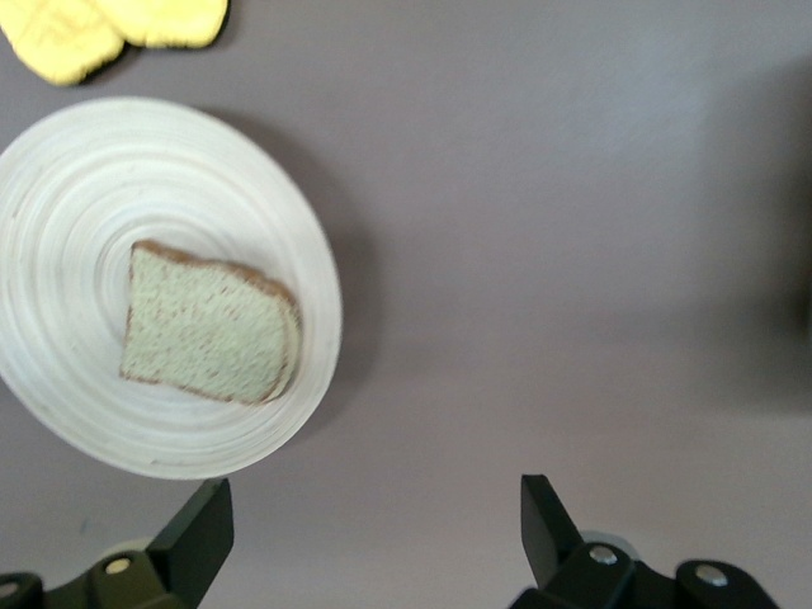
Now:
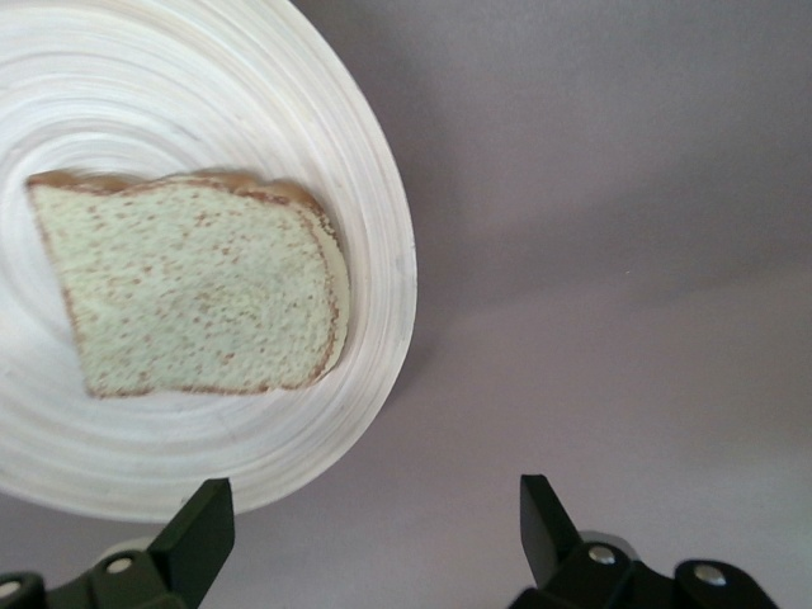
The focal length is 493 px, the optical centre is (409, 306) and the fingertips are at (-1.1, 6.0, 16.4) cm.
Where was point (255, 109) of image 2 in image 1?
[270, 239]
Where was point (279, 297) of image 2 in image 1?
[254, 347]
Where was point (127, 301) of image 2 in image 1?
[165, 324]
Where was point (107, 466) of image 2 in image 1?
[112, 425]
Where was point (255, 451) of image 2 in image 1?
[211, 440]
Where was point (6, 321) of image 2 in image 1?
[85, 315]
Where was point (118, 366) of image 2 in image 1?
[144, 362]
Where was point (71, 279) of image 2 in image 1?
[136, 303]
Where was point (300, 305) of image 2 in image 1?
[265, 354]
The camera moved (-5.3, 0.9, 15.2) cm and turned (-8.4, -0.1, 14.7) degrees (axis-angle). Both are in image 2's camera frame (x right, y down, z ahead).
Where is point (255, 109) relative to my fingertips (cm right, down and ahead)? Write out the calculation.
Same point in image 1: (270, 239)
Lens distortion: small
With the camera's turn undone = (270, 239) rotated by (8.4, 0.1, -14.7) degrees = (245, 203)
Disparity in y = 203 - 109 = 94 px
Pixels from centre = 203 - 306 = -103 px
Depth = (focal length * move down - pixels from centre * move ahead) / disparity = (493 * 0.9 - (-103) * 15.2) / 94 = (443.7 - (-1565.6)) / 94 = 2009.3 / 94 = 21.4 cm
Right of the camera = (x - centre x) * depth / focal length = (255 - 409) * 21.4 / 493 = -6.7 cm
Down from the camera = (y - centre y) * depth / focal length = (109 - 306) * 21.4 / 493 = -8.6 cm
Offset = (right, down, depth) - fingertips = (-6.7, -8.6, 21.4) - (-1.1, 6.0, 16.4) = (-5.6, -14.6, 5.0) cm
Would the fingertips close on that exact spot? no
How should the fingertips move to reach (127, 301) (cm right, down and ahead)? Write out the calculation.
Same point in image 1: (165, 324)
Lens distortion: small
With the camera's turn undone = (165, 324) rotated by (8.4, 0.1, -14.7) degrees = (170, 314)
Disparity in x = 170 - 127 = 43 px
Pixels from centre = 170 - 409 = -239 px
Depth = (focal length * move right - pixels from centre * move ahead) / disparity = (493 * (-5.3) - (-239) * 15.2) / 43 = (-2612.9 - (-3632.8)) / 43 = 1019.9 / 43 = 23.7 cm
Right of the camera: about -13.7 cm
Down from the camera: about -0.3 cm
Offset = (right, down, depth) - fingertips = (-13.7, -0.3, 23.7) - (-1.1, 6.0, 16.4) = (-12.6, -6.3, 7.3) cm
Would the fingertips close on that exact spot? no
